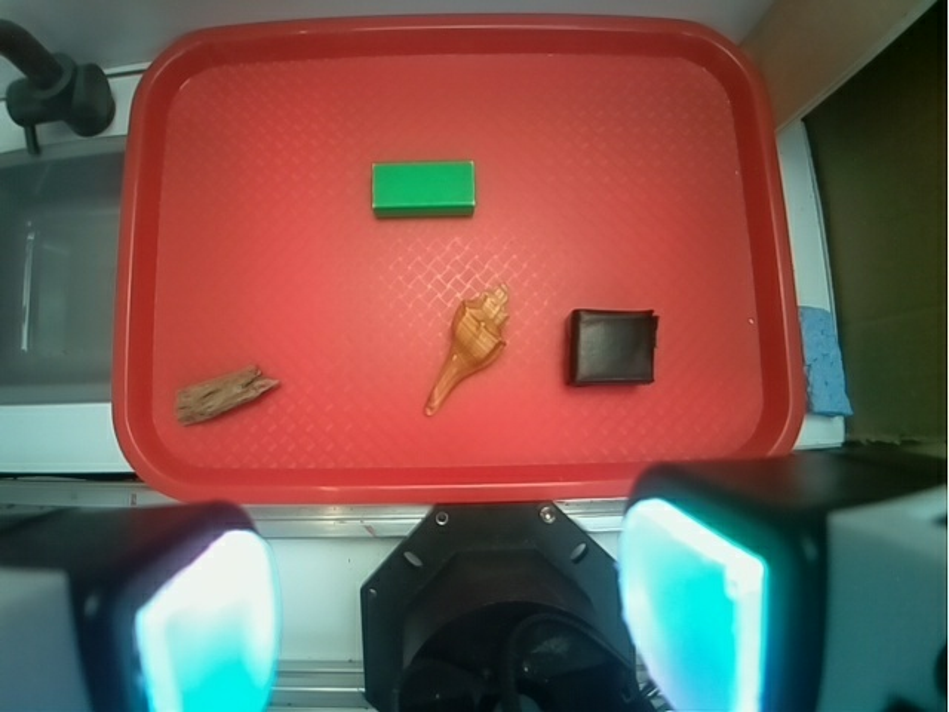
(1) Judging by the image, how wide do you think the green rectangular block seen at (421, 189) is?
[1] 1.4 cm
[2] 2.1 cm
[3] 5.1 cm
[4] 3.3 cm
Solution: [4]
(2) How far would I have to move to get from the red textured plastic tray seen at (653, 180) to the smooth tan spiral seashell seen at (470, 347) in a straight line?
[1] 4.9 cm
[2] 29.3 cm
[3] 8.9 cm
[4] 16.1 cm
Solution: [4]
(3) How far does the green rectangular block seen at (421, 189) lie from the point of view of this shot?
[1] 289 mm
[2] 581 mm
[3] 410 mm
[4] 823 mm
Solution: [1]
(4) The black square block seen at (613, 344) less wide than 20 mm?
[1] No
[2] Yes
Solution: [1]
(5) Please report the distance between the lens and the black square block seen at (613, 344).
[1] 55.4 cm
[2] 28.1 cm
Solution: [2]
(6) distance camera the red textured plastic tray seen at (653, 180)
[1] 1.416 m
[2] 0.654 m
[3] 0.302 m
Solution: [3]
